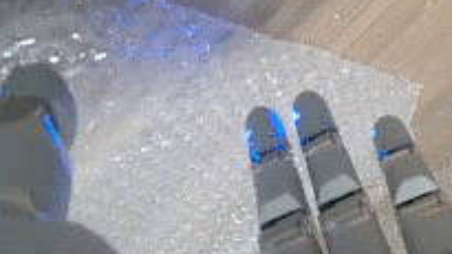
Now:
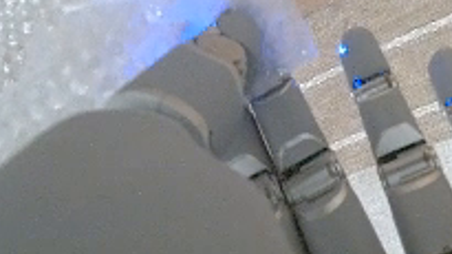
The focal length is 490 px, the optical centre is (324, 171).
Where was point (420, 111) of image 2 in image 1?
out of view
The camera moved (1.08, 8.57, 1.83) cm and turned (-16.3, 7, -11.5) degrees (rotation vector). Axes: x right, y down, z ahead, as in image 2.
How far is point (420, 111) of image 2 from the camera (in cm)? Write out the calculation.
In image 1: out of view, so can't triangulate
Depth by eye ≈ 78.4 cm
